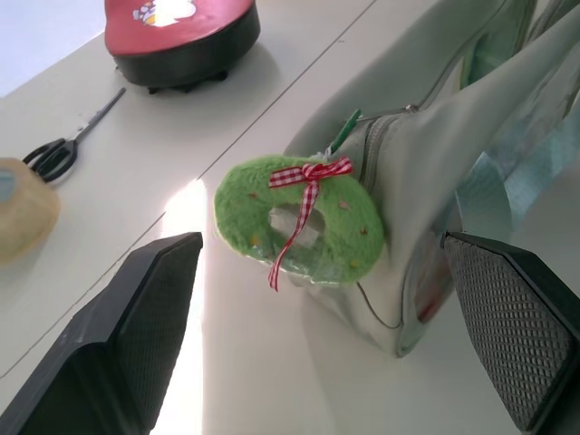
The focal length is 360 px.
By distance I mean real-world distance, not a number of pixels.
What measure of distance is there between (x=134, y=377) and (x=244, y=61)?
1.577 ft

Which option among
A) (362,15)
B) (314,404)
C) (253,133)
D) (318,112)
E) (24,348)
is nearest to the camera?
(318,112)

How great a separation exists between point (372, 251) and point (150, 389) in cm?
10.5

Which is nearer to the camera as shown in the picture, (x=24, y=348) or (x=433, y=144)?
(x=433, y=144)

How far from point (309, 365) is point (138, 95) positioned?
0.408 m

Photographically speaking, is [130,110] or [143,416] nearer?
[143,416]

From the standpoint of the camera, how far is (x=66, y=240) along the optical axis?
13.47 inches

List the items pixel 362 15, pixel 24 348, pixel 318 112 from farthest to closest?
pixel 362 15 > pixel 24 348 > pixel 318 112

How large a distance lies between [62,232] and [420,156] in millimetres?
345

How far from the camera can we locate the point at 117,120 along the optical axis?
0.444 metres

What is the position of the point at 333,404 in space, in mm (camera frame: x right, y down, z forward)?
(27, 113, 219)

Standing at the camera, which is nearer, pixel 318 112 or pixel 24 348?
pixel 318 112

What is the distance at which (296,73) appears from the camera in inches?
17.43

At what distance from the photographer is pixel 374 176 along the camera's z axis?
6.03 inches

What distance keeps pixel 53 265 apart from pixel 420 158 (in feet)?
1.087

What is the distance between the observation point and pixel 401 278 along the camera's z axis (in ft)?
0.514

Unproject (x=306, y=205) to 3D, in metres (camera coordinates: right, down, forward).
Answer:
(0.007, -0.006, 0.146)

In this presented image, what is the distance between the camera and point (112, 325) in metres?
0.060

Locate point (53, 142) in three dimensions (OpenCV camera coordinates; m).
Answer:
(-0.281, -0.093, 0.422)

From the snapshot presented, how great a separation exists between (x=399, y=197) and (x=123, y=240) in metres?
0.273

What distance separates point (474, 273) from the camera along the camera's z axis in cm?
8.6

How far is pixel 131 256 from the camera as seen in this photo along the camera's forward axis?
0.259 ft

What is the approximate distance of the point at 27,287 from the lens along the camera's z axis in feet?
1.033
